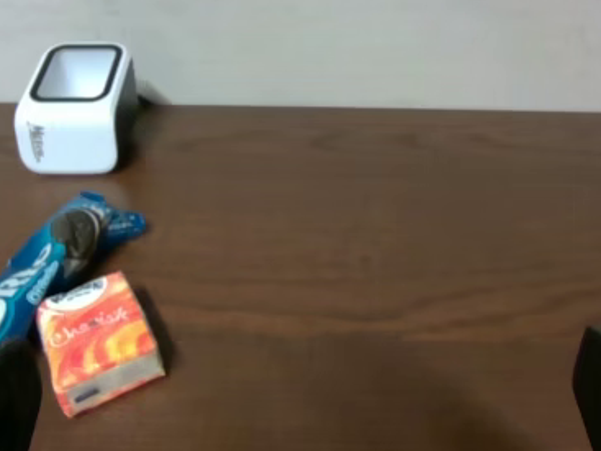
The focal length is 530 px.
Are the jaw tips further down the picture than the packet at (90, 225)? Yes
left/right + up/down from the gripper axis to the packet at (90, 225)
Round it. Left by 14 centimeters, then down by 10 centimeters
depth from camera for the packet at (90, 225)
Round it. Approx. 36 centimeters
